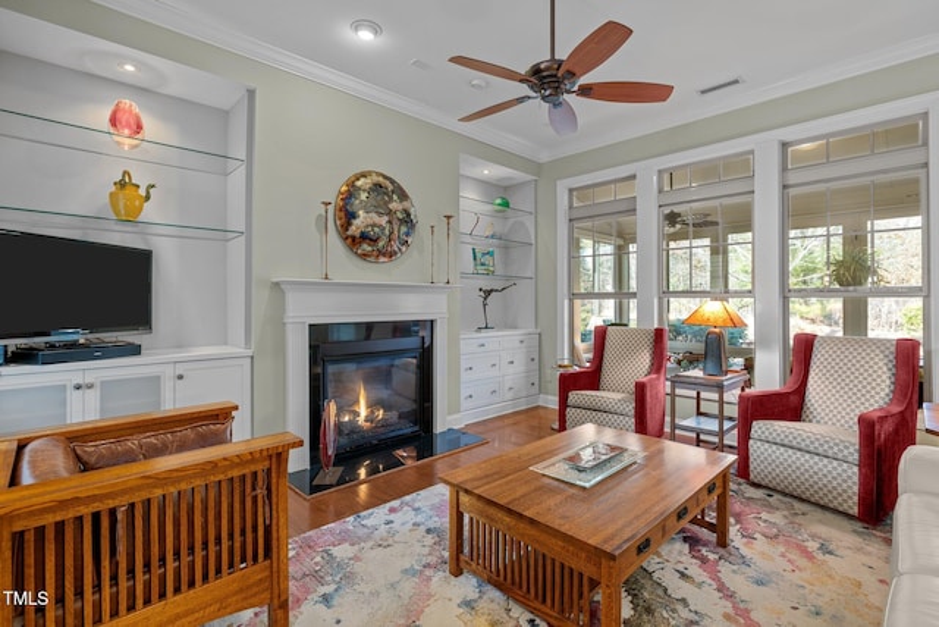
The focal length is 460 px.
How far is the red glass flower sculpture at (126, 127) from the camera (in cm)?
289.8
